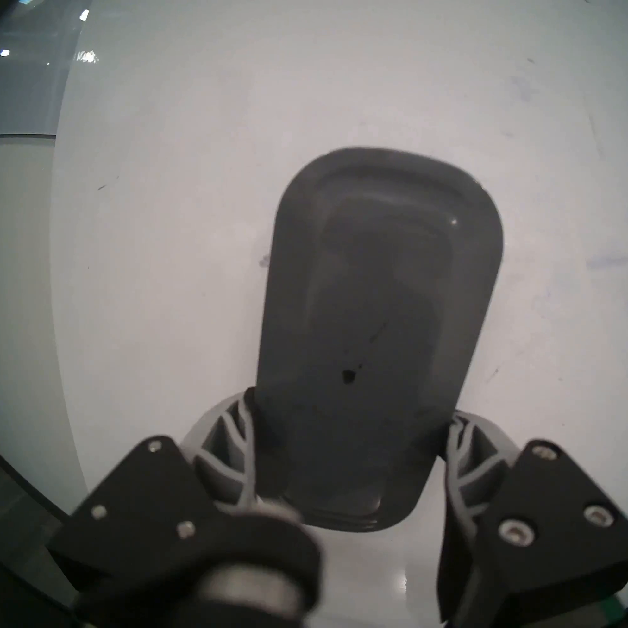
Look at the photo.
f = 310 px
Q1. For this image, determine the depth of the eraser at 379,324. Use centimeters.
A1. Around 8.7 cm.

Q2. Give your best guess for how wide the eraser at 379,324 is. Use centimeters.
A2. Around 6.4 cm.

